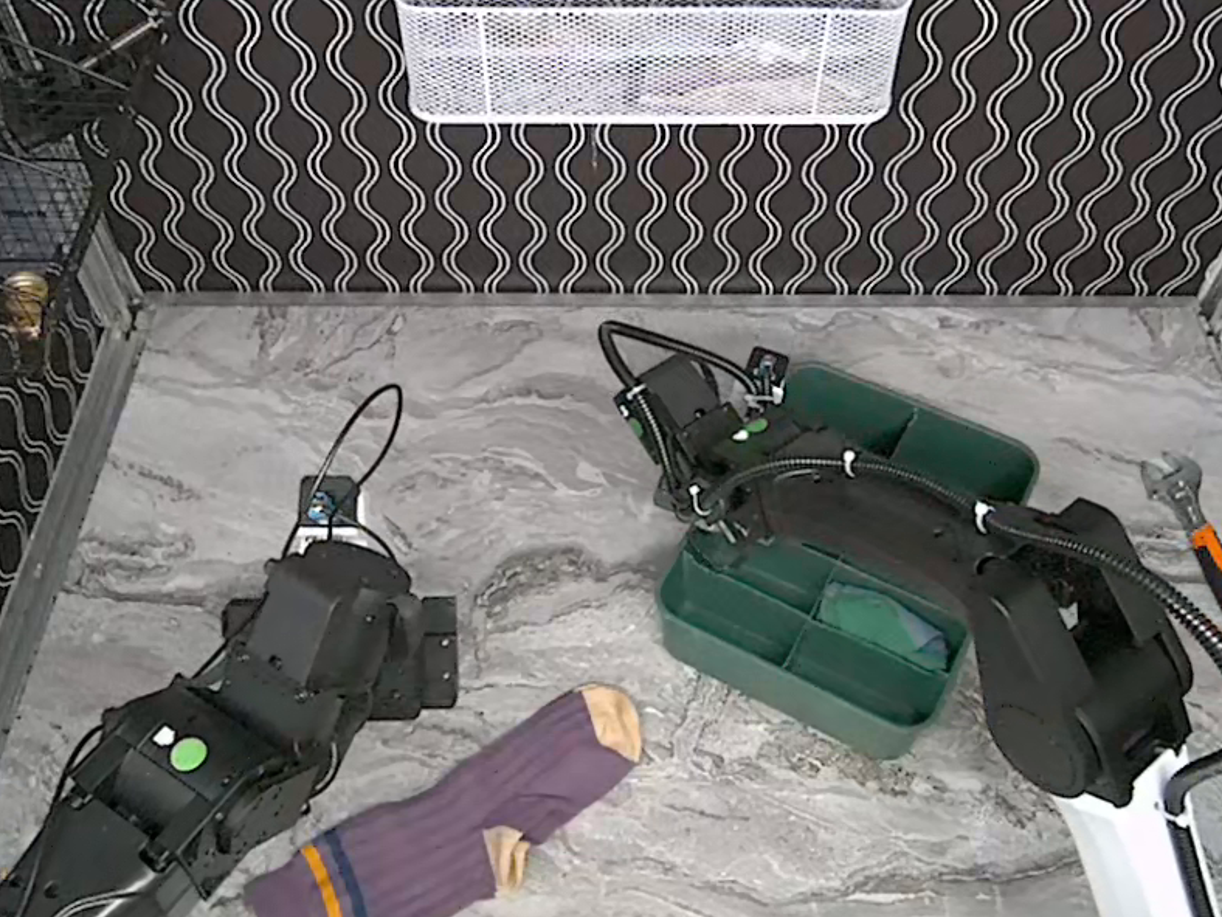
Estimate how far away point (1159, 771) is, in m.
0.599
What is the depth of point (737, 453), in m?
0.746
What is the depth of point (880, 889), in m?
0.855
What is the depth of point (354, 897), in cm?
84.4
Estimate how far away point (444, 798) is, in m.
0.894
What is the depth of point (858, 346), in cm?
119.9
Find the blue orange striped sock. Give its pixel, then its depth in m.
(838, 601), 0.935 m
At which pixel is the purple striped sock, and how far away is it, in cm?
(354, 889), 84.8 cm
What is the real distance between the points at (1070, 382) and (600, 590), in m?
0.533
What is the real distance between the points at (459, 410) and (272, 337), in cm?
22.4
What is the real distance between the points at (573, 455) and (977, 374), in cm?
42.1
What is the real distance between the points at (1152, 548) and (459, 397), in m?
0.662
